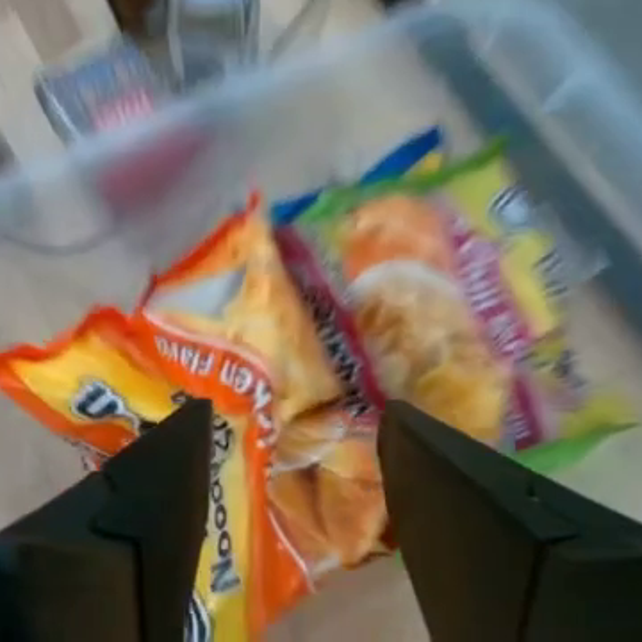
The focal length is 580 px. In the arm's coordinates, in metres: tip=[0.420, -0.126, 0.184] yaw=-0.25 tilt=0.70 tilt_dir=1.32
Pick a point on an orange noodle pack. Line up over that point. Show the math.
Orange noodle pack: at (91, 402)
Going straight down, the gripper lands at: (283, 456)
Offset right in the image ≈ -0.053 m
Offset up in the image ≈ 0.015 m
Image right, in the arm's axes = (cos(yaw), sin(yaw)) = (cos(-0.25), sin(-0.25)) = (0.969, -0.247)
Image up, in the arm's axes = (-sin(yaw), cos(yaw)) = (0.247, 0.969)
Move = offset right · image right + offset up · image up = -0.053 · (0.969, -0.247) + 0.015 · (0.247, 0.969) = (-0.048, 0.028) m
New position = tip + move = (0.420, -0.126) + (-0.048, 0.028) = (0.372, -0.098) m
Distance to move = √((-0.048)² + 0.028²) = 0.056 m
Lined up to begin with (within 0.02 m)? 0.056 ≥ 0.02, so no
